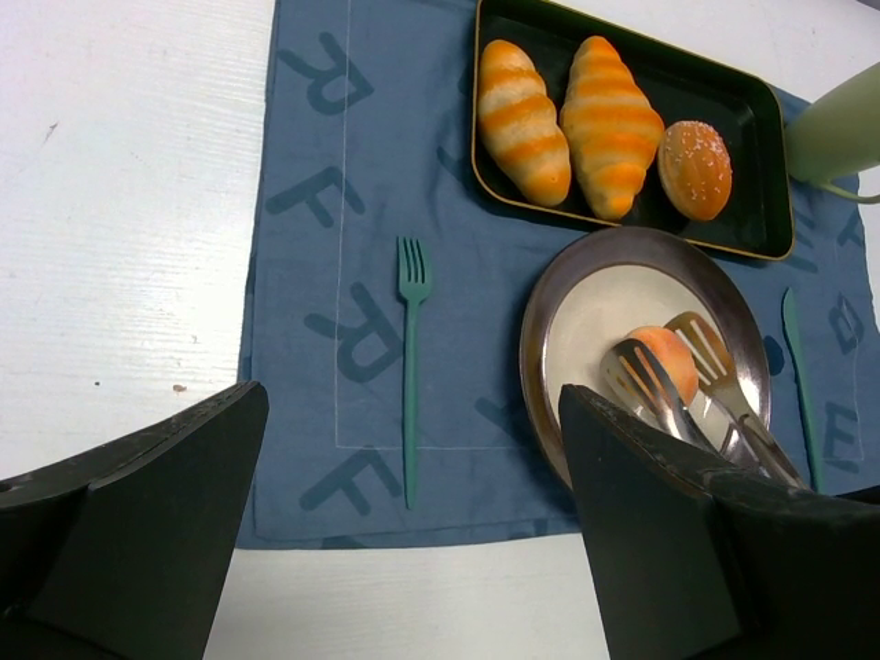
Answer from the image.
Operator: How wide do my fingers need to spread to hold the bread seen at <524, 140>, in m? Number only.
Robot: 0.055
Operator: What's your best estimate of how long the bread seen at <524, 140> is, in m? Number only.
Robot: 0.128
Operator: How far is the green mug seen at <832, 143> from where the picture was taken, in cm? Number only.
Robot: 47.4
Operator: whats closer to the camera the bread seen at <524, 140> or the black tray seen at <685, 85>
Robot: bread
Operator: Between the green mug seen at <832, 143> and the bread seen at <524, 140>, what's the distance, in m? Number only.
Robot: 0.310
